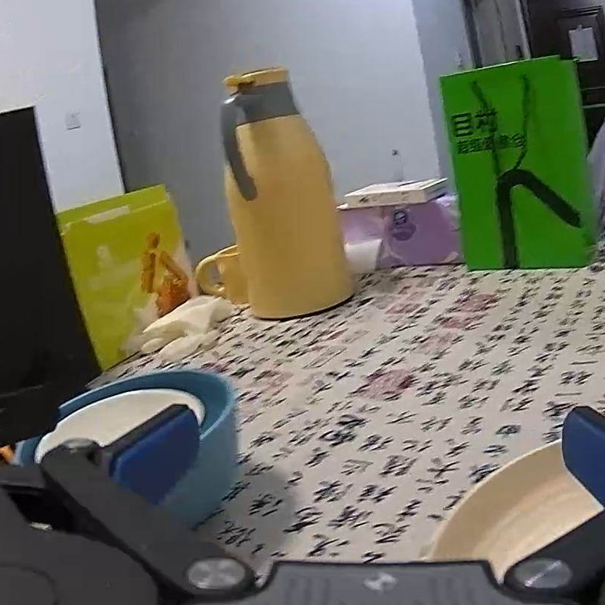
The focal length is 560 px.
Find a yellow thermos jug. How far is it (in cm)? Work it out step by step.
Position in the image: (278, 175)
Opposite edges: (254, 72), (305, 314)
Size in the image = √((305 - 254)² + (314 - 72)²) = 247 px
True size ≈ 32.0 cm
Distance from the camera = focal length × true size / size in the image = 560 × 32.0 / 247 = 72.6 cm
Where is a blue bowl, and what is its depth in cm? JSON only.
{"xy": [203, 486], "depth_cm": 28.4}
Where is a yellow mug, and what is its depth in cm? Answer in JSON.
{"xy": [229, 283], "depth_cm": 84.5}
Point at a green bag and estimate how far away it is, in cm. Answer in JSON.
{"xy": [516, 121], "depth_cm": 69.7}
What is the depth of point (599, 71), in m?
4.482
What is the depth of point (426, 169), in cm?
313.5
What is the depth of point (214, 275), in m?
0.891
